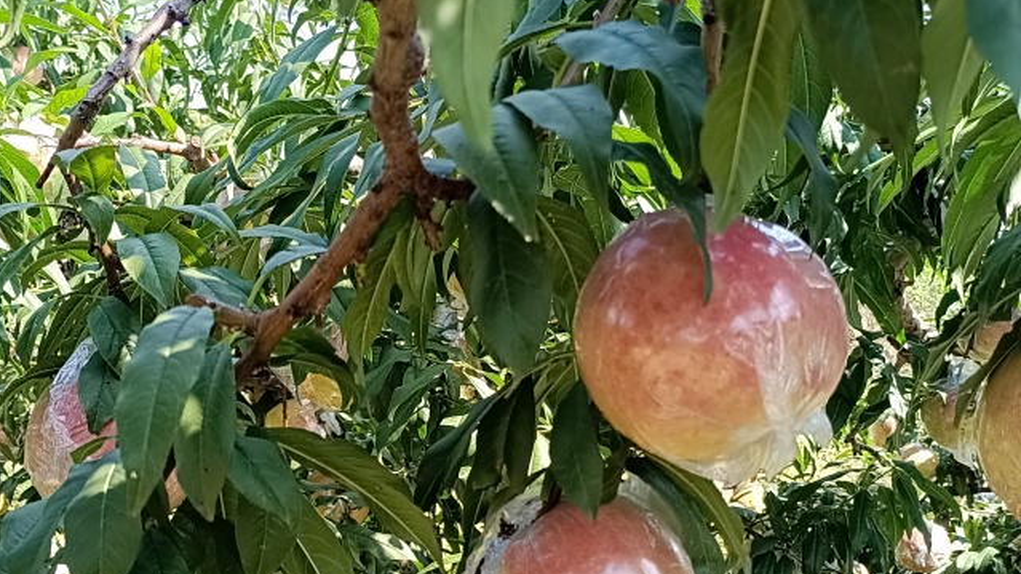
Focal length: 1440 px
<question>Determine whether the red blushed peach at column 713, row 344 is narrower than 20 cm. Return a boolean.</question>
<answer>True</answer>
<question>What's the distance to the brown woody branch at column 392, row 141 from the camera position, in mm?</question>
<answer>538</answer>
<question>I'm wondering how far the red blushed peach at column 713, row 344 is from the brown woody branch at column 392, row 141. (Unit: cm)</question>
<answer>14.2</answer>
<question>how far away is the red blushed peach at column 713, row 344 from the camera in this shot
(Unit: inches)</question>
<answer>19.5</answer>
